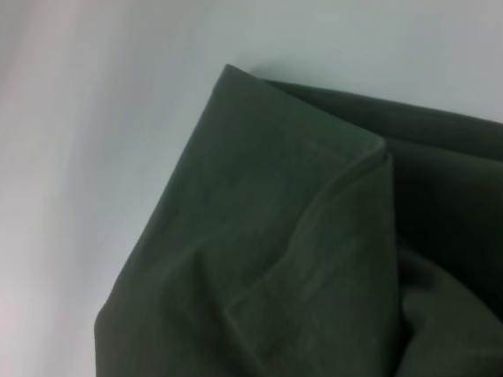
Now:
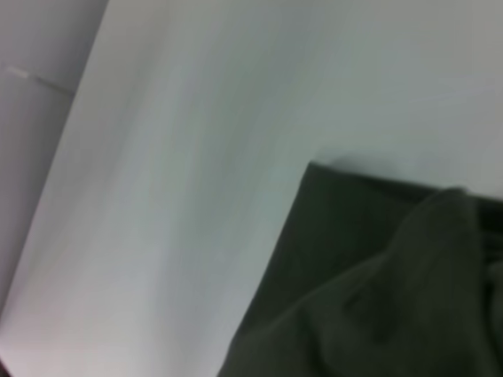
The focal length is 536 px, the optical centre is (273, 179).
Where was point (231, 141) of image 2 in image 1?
[137, 41]
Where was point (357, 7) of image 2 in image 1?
out of view
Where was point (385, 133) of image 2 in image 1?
[312, 35]
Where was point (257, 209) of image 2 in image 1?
[162, 120]
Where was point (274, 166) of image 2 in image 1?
[184, 71]
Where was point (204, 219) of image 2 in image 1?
[101, 130]
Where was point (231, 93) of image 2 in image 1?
out of view
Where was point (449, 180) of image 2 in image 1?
[379, 89]
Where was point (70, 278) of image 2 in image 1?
out of view
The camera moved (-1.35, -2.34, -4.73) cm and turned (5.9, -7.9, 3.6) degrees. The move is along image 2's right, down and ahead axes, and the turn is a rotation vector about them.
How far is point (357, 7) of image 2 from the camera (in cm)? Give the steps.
In image 1: out of view, so can't triangulate
Depth ≈ 42.0 cm
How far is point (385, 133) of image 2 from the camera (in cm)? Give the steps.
In image 1: (312, 35)
Lens distortion: small
With the camera's turn undone = (312, 35) rotated by (-5.9, 7.9, -3.6) degrees = (378, 86)
Disparity in y = 86 - 133 = -47 px
Pixels from centre = 86 - 179 = -93 px
Depth = (focal length · move down - pixels from centre · move ahead) / disparity = (536 · (-2.34) - (-93) · (-4.73)) / (-47) = (-1254.24 - 439.89) / (-47) = -1694.13 / (-47) = 36.0 cm
